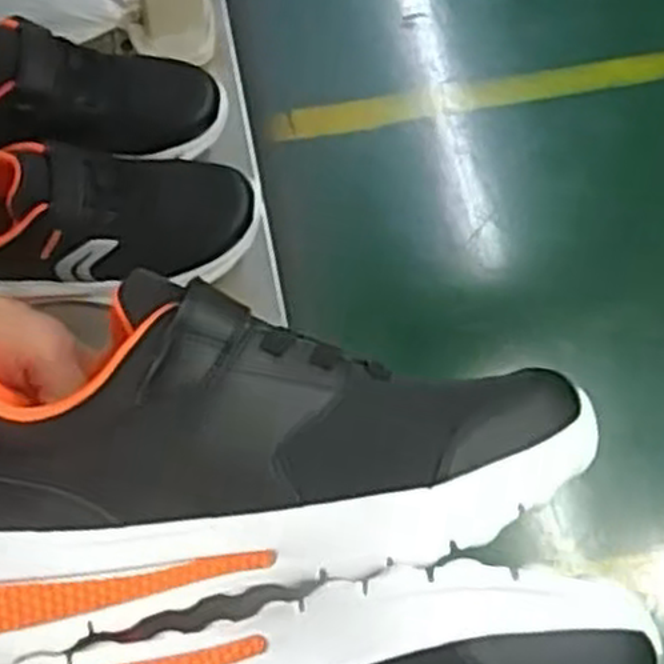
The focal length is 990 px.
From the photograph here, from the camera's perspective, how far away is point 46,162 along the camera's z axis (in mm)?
581

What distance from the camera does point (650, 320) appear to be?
70.9cm

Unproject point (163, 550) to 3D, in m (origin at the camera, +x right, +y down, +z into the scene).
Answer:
(-0.061, 0.078, 0.353)

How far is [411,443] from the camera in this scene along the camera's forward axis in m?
0.363

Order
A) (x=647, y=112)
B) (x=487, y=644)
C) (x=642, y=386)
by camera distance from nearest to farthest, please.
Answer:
1. (x=487, y=644)
2. (x=642, y=386)
3. (x=647, y=112)

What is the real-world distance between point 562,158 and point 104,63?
341mm

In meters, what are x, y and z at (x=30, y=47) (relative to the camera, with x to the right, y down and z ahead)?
(-0.187, -0.177, 0.601)

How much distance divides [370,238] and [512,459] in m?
0.374

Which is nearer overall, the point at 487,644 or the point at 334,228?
the point at 487,644

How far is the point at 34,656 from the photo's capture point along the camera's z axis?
1.124ft

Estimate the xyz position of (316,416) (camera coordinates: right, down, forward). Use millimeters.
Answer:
(-6, 31, 361)

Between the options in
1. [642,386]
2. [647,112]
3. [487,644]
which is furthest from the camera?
[647,112]

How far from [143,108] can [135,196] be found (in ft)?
0.254

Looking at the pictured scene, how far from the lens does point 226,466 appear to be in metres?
0.358

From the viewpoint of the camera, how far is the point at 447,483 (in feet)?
1.193

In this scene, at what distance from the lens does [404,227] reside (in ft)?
2.371

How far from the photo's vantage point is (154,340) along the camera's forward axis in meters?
0.352

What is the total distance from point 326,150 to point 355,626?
45.5 centimetres

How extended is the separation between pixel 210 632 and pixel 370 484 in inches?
3.15

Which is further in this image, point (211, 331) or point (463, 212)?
point (463, 212)

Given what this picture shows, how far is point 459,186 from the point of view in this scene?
2.383 feet

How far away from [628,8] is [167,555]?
61.6 cm

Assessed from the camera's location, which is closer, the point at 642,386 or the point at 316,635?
the point at 316,635
